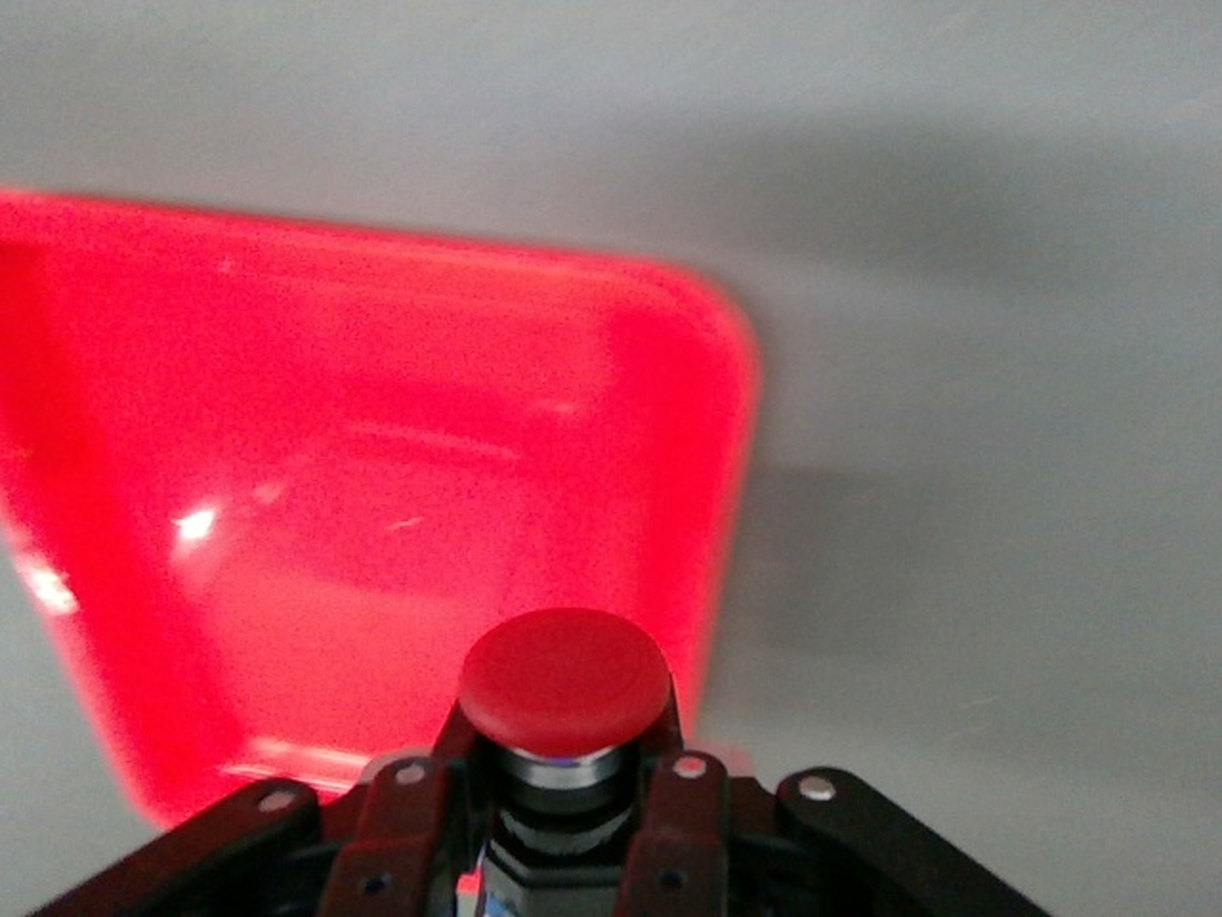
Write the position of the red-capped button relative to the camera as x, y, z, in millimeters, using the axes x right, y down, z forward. (-10, 38, 131)
